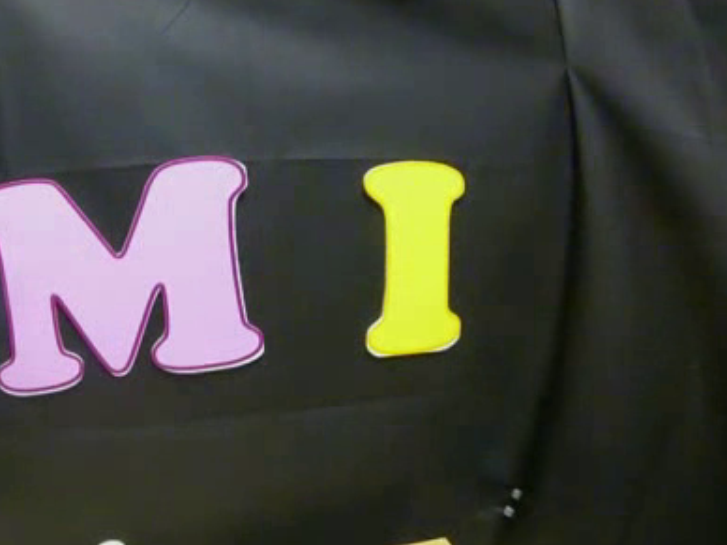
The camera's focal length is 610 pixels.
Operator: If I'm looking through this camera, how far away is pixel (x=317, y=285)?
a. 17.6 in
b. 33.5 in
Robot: b
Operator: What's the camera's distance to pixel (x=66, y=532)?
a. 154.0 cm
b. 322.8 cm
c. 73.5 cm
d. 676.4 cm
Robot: c
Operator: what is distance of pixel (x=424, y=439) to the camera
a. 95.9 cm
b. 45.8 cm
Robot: a
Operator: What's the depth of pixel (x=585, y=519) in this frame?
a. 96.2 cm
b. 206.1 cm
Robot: a
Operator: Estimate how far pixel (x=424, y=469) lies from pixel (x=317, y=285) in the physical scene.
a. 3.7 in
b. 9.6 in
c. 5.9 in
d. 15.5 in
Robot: d
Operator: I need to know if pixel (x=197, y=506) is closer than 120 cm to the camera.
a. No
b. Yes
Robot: b
